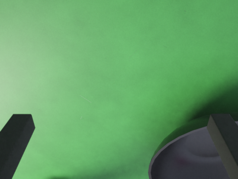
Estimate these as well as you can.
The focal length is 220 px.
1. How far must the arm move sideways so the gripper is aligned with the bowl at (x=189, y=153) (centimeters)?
Should be 9.3 centimeters to the right.
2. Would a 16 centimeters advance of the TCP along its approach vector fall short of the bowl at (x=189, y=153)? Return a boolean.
False
